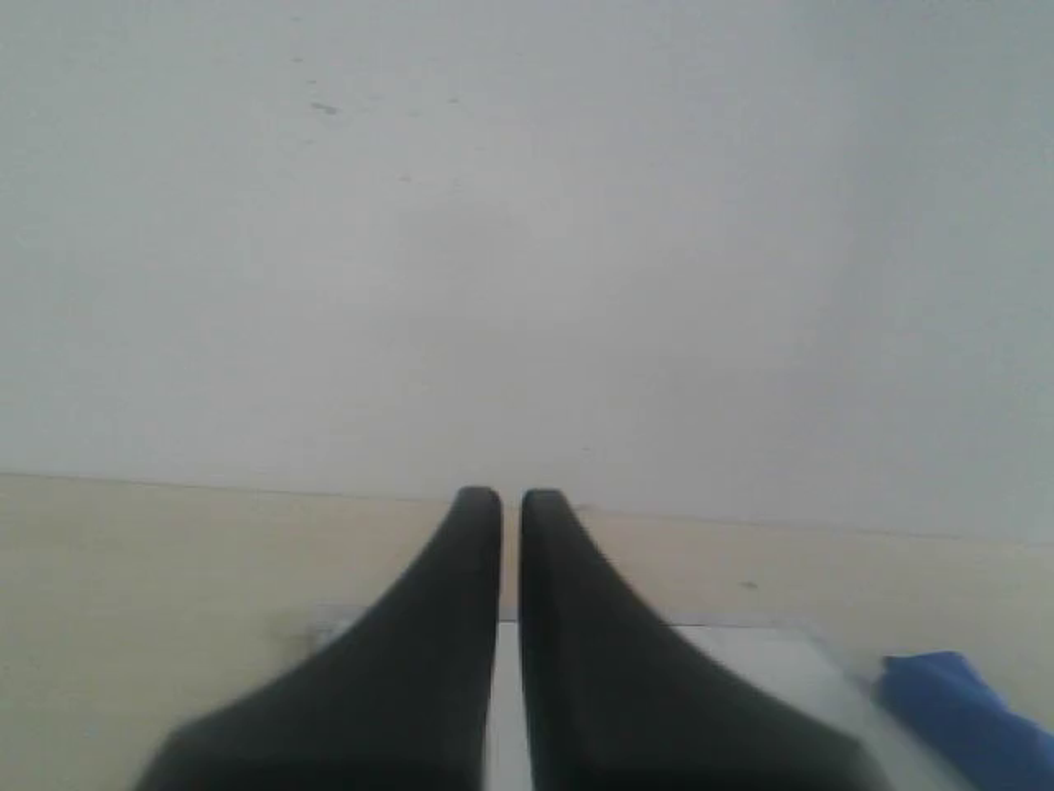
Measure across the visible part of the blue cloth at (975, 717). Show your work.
Actual size ≈ 5.5 cm
Edges: (942, 756), (996, 694)
Apparent size = √((996 - 942)² + (756 - 694)²) = 82 px
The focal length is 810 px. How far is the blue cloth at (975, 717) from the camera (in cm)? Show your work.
Depth = focal length · actual size / apparent size = 810 · 5.5 / 82 = 54.3 cm
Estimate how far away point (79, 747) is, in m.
0.41
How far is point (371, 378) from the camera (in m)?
0.67
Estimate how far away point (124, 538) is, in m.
0.59
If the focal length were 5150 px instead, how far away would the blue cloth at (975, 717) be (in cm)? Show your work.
Depth = focal length · actual size / apparent size = 5150 · 5.5 / 82 = 345.4 cm
